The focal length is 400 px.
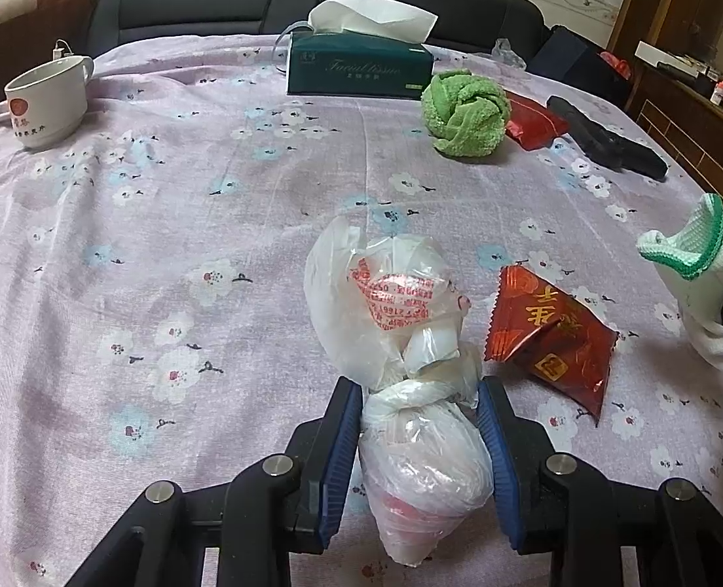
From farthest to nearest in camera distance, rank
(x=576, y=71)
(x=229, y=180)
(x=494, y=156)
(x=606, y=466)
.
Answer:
(x=576, y=71) > (x=494, y=156) > (x=229, y=180) > (x=606, y=466)

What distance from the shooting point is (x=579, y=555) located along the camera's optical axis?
0.155ft

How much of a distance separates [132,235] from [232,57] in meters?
0.31

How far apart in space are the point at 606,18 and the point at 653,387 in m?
1.81

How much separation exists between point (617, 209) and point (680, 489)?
11.58 inches

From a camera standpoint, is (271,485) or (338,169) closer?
(271,485)

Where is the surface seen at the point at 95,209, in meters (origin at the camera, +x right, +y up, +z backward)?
(-0.171, 0.051, -0.211)

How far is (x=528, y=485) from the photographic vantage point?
6.8cm

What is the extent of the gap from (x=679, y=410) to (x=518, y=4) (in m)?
1.53

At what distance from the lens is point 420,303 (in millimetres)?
103

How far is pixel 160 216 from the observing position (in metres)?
0.21

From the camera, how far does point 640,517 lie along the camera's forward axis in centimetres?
5.6

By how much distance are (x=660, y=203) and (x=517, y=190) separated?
0.614 ft

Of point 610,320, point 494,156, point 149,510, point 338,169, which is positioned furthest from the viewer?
point 494,156

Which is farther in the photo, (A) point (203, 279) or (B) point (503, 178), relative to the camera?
(B) point (503, 178)

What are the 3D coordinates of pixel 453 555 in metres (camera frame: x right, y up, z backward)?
(0.028, -0.089, -0.113)

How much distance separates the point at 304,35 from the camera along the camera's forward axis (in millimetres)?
346

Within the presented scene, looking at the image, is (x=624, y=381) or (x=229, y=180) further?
(x=229, y=180)

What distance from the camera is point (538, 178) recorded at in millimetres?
299

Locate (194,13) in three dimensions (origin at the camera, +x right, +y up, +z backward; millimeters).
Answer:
(-645, 983, -1100)

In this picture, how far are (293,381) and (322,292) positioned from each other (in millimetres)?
60

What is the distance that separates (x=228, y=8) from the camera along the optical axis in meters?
1.10

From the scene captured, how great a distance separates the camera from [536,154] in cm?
33.3
